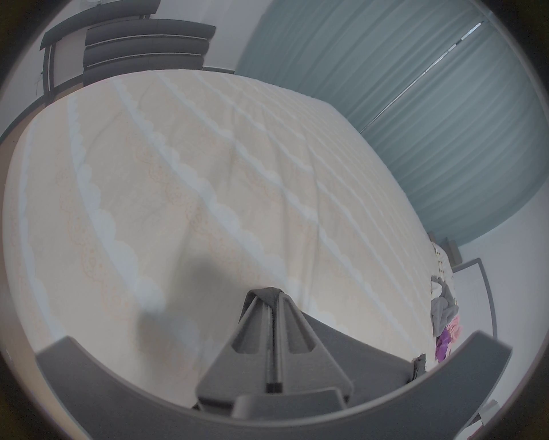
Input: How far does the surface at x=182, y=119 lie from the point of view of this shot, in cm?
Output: about 14.2 cm
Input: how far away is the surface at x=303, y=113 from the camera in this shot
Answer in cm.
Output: about 38.2 cm
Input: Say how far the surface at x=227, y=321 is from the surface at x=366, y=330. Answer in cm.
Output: about 17.6 cm
